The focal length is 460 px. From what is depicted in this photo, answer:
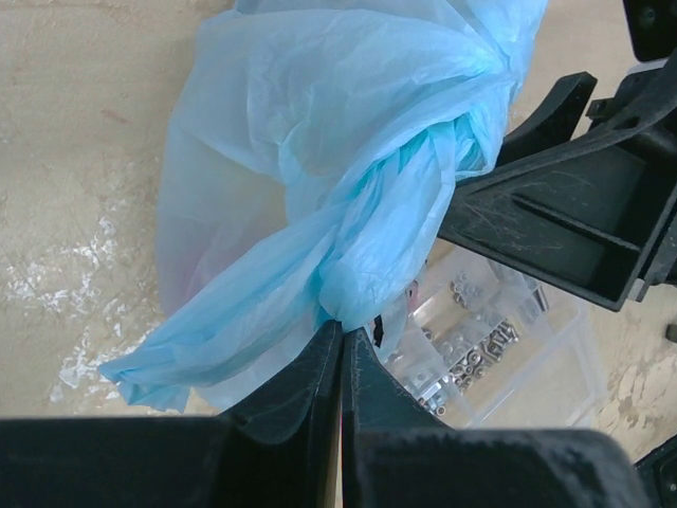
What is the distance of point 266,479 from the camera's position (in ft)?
0.157

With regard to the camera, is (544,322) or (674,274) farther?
(544,322)

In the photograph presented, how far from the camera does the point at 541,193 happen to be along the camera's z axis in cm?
16.2

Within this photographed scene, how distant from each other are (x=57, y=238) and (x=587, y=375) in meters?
0.508

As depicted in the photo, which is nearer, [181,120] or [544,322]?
[181,120]

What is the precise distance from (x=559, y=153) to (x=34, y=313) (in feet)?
1.027

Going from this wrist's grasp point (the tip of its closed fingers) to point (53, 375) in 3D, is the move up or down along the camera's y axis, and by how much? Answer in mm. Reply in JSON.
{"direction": "down", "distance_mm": 53}

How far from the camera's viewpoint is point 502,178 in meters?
0.158

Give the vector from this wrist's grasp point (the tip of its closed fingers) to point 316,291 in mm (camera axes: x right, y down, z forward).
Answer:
(-9, -13, 4)

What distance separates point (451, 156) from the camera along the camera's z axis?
5.63 inches

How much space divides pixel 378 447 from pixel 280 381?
64mm

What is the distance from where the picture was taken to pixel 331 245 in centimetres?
14.9

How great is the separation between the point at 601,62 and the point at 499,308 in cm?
26.3

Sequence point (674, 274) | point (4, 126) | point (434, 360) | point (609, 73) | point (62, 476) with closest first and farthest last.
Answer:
point (62, 476) → point (674, 274) → point (4, 126) → point (434, 360) → point (609, 73)

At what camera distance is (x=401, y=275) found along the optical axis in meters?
0.143

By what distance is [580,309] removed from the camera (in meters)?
0.460

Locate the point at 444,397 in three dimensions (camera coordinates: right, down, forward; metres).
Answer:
(0.098, 0.132, 0.411)

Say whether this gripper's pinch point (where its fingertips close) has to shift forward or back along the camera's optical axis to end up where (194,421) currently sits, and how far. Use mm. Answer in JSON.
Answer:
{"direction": "back", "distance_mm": 114}

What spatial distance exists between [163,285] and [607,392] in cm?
48.8

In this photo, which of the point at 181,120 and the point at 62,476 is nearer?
the point at 62,476

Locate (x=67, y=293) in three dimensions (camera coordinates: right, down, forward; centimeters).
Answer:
(-17.4, 2.6, 30.2)

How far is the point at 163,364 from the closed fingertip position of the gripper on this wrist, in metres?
0.066

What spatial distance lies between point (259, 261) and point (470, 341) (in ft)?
1.005

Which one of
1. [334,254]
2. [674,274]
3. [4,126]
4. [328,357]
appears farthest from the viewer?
[4,126]

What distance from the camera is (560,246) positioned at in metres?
0.166

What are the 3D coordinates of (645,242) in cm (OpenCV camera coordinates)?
(11.3, -0.4, 15.8)

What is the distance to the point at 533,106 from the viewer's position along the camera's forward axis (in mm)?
409
